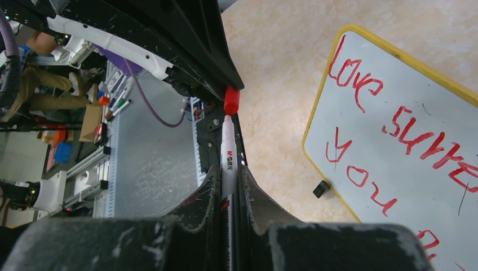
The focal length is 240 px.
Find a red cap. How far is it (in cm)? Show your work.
Pixel: (231, 100)
Endpoints: (230, 115), (233, 88)
Span in pixels = √((233 - 230)² + (115 - 88)²) = 27 px
Actual span ≈ 2.1 cm
Depth = focal length · actual span / span in pixels = 240 · 2.1 / 27 = 18.7 cm
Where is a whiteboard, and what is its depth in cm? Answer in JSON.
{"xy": [394, 114], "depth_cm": 22.7}
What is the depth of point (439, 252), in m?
0.229
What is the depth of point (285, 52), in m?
0.509
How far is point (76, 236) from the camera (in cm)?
3.2
